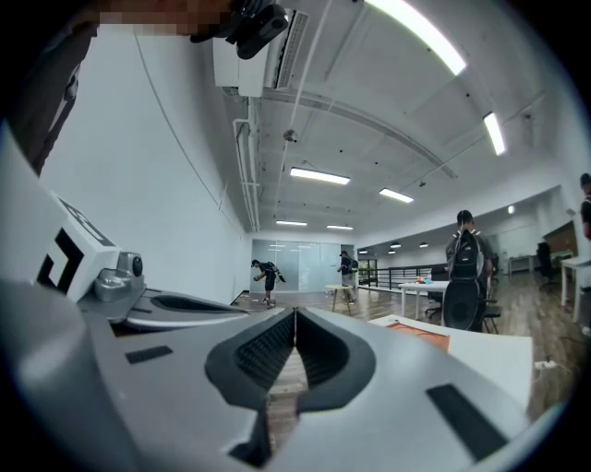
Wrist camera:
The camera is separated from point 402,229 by 434.0cm.
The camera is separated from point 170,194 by 96.5cm.
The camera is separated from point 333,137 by 237.9cm.
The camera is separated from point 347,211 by 590.4cm.
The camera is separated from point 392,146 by 230.4cm.
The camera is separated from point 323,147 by 268.2cm.
